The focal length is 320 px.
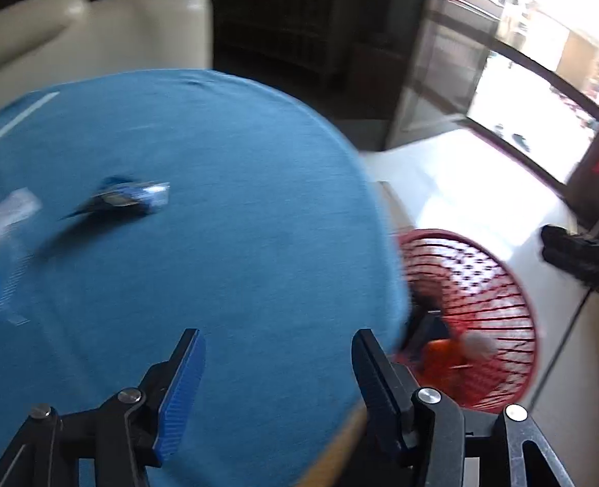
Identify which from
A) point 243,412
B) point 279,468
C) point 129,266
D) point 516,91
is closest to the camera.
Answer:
point 279,468

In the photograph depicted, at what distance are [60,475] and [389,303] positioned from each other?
0.799 feet

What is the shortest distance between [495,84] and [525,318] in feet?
8.110

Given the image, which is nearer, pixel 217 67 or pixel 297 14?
pixel 297 14

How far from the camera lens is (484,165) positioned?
165.9cm

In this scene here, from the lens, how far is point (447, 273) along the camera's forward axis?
40.9 centimetres

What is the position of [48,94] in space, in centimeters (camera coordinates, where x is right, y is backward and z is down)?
(-54.1, -46.8, -33.9)

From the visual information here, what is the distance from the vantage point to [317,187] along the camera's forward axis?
32.8cm

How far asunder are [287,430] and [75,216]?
11.15 inches

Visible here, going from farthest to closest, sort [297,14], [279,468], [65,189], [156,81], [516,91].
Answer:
[516,91] → [297,14] → [156,81] → [65,189] → [279,468]

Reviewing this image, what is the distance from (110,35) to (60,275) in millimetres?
668

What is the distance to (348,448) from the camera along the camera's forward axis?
171 millimetres

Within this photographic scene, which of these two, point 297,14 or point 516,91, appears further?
point 516,91

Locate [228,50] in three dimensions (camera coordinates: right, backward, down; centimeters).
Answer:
(-58.8, -234.7, -171.4)

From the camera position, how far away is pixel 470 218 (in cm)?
130.6

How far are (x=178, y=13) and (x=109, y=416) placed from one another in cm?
90.5

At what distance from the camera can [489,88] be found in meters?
1.973

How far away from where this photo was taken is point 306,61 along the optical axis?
68.87 inches

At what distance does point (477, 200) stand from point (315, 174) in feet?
4.570

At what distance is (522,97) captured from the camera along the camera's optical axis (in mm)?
1827

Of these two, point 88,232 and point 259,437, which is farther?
point 88,232

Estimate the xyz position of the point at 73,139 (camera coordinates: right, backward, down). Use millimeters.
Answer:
(-328, -356, -159)

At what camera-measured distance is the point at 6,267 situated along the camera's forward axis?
210 millimetres
